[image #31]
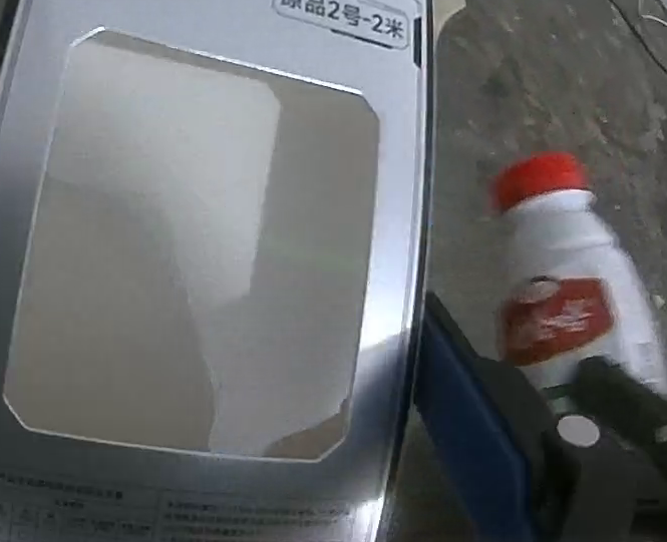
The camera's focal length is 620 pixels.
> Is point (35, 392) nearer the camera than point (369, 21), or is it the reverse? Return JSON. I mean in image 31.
{"result": "point (35, 392)"}
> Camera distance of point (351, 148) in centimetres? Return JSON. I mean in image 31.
{"result_cm": 10.6}
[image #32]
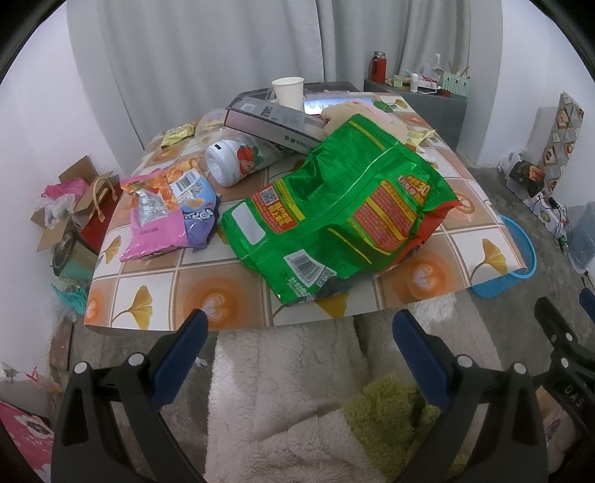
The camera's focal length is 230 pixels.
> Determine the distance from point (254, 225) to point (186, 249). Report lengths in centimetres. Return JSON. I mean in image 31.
{"result_cm": 1.2}
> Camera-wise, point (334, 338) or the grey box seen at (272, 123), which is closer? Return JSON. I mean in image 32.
{"result": "point (334, 338)"}
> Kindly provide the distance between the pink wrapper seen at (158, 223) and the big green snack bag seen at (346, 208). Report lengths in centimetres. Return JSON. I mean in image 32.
{"result_cm": 21.1}
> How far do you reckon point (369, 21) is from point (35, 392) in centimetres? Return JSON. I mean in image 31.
{"result_cm": 8.7}
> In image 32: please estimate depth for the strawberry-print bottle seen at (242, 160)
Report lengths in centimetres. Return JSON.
{"result_cm": 27.3}
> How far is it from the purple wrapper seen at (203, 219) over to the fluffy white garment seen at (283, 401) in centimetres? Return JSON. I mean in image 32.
{"result_cm": 20.9}
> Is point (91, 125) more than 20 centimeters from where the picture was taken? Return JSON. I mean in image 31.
{"result": false}
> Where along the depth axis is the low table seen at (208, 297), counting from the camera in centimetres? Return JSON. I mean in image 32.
{"result_cm": 20.8}
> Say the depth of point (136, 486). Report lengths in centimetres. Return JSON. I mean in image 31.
{"result_cm": 8.7}
